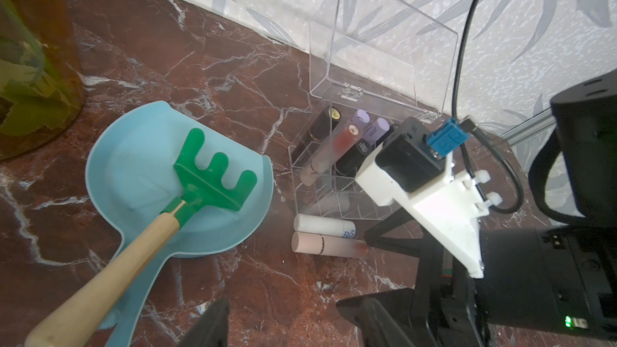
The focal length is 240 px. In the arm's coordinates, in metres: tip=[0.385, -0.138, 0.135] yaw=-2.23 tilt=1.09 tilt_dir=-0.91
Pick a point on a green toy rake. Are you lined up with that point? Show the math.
Green toy rake: pixel (212, 182)
Spot straight below the gripper: (226, 325)
Offset right in the image ≈ -0.032 m
Offset up in the image ≈ 0.105 m
Image right, in the arm's axes = (cos(yaw), sin(yaw)) = (cos(-2.23), sin(-2.23)) = (-0.612, -0.790)
Image up, in the arm's axes = (-sin(yaw), cos(yaw)) = (0.790, -0.612)
Move = offset right × image right + offset up × image up = -0.032 × (-0.612, -0.790) + 0.105 × (0.790, -0.612) = (0.103, -0.039) m
Target = tip + move = (0.385, -0.138) + (0.103, -0.039) = (0.488, -0.177) m
Length of the move = √(0.103² + (-0.039)²) = 0.110 m
Lined up (within 0.02 m)? 0.110 ≥ 0.02, so no
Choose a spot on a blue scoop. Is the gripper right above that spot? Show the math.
Blue scoop: pixel (120, 156)
Spot straight below the gripper: (226, 325)
Offset right in the image ≈ -0.110 m
Offset up in the image ≈ 0.117 m
Image right, in the arm's axes = (cos(yaw), sin(yaw)) = (cos(-2.23), sin(-2.23)) = (-0.612, -0.790)
Image up, in the arm's axes = (-sin(yaw), cos(yaw)) = (0.790, -0.612)
Move = offset right × image right + offset up × image up = -0.110 × (-0.612, -0.790) + 0.117 × (0.790, -0.612) = (0.160, 0.015) m
Target = tip + move = (0.385, -0.138) + (0.160, 0.015) = (0.545, -0.123) m
Length of the move = √(0.160² + 0.015²) = 0.161 m
Lined up (within 0.02 m)? 0.161 ≥ 0.02, so no
